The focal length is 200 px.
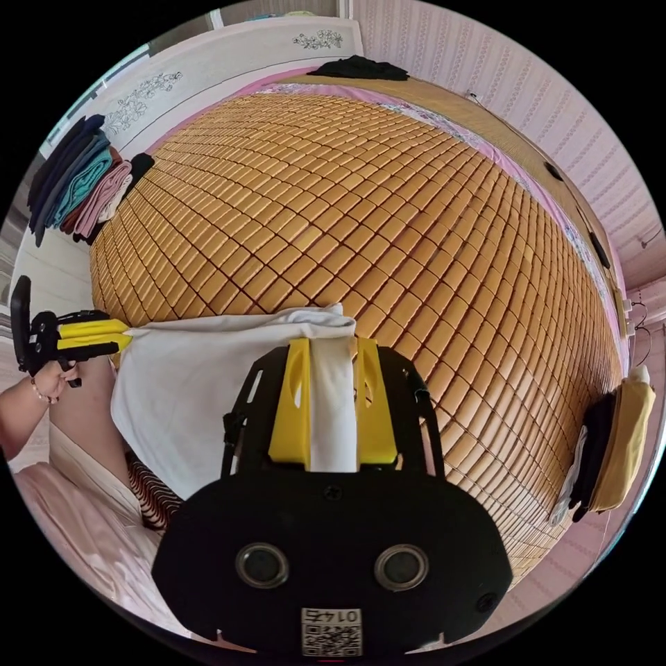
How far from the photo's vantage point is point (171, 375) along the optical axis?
177 millimetres

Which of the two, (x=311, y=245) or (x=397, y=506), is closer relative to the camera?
(x=397, y=506)

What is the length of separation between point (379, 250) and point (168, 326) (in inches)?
10.49

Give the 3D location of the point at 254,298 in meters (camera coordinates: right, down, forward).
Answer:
(-0.085, -0.044, 0.195)

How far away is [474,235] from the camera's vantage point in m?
0.21

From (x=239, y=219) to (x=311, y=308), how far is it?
0.17 metres

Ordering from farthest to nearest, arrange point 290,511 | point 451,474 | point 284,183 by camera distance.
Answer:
point 284,183 → point 451,474 → point 290,511

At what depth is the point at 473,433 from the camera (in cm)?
16.7

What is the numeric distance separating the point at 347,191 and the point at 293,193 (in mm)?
74

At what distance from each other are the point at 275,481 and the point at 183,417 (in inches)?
8.04

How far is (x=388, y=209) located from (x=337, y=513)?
11.33 inches

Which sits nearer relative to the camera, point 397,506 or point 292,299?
point 397,506

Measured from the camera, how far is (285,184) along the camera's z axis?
0.22 metres

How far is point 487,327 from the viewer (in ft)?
0.62

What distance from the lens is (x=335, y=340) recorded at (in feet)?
0.59

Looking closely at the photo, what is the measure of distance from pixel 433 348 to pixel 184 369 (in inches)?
10.64

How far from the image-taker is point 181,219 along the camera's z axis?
21.5 cm

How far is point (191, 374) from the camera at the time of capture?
178 mm

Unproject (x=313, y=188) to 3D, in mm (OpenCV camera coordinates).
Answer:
(-30, -210, 221)

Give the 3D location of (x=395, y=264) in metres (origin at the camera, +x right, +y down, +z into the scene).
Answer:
(0.069, -0.085, 0.204)

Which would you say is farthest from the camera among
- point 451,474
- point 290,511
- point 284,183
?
point 284,183

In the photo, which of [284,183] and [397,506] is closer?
[397,506]

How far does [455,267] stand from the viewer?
201 millimetres
